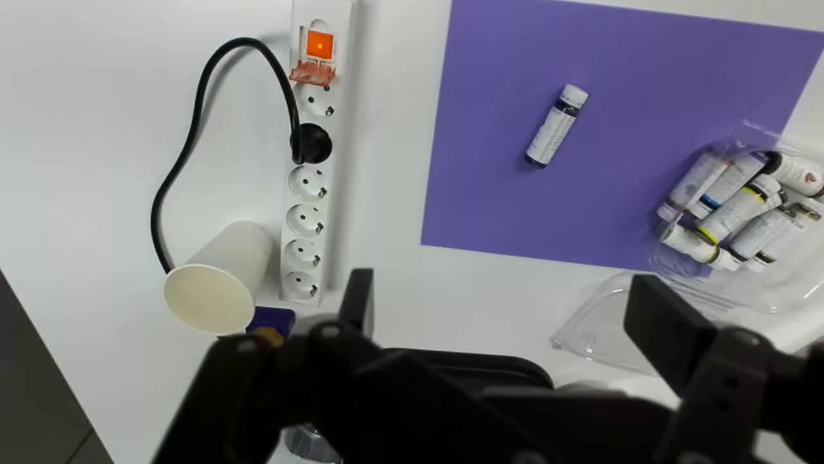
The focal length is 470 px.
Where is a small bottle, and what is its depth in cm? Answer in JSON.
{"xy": [554, 129], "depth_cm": 43.7}
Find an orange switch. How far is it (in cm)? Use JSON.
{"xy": [320, 45], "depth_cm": 40.4}
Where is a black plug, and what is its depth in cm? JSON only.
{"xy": [315, 143], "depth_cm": 44.2}
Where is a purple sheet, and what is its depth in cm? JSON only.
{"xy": [599, 168], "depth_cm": 47.9}
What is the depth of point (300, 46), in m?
0.406
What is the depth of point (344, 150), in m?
0.486
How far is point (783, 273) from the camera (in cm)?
52.0
